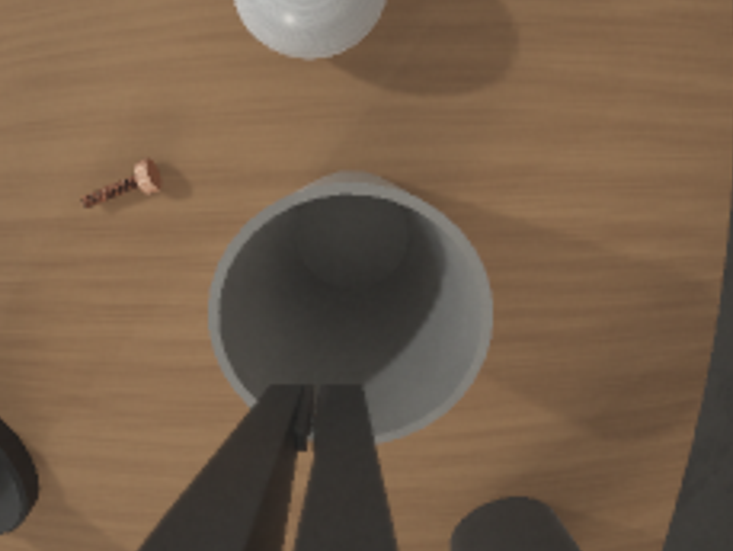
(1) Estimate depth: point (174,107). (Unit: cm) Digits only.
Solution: 24
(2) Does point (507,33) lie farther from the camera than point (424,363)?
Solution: Yes
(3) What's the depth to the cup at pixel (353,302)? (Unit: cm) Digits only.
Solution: 25
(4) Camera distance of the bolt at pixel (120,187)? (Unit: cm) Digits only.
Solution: 24
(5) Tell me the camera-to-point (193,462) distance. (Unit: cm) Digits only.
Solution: 29
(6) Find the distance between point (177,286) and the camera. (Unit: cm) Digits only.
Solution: 26
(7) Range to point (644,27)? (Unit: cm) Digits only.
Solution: 23
